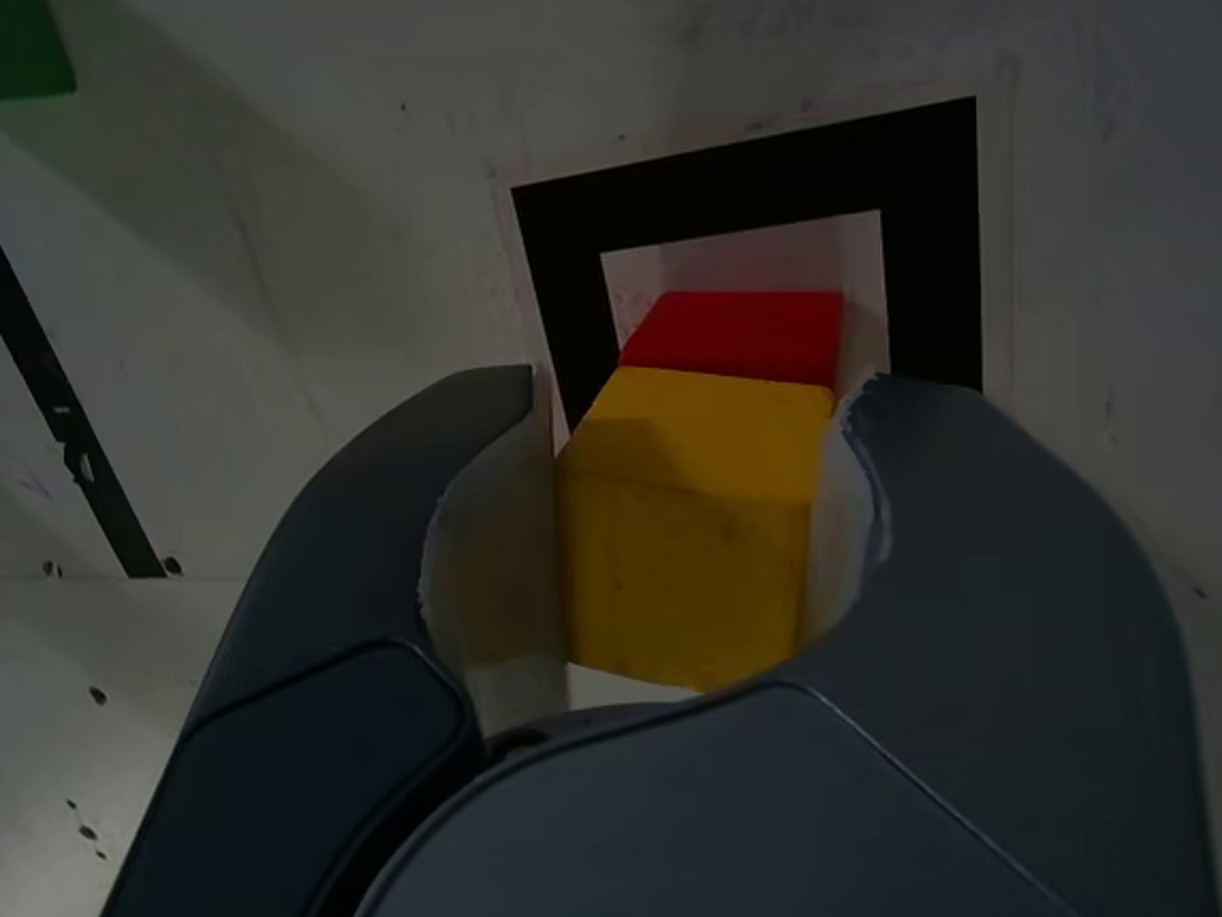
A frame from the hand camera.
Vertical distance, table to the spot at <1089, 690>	13.1 cm
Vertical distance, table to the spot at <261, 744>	14.9 cm
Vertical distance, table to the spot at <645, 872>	15.3 cm
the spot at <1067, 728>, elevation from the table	13.5 cm
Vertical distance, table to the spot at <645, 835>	15.0 cm
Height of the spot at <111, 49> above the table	0.0 cm
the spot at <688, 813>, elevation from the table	14.8 cm
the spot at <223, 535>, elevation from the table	0.0 cm
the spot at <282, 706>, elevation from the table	14.5 cm
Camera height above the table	18.6 cm
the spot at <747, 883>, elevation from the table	15.2 cm
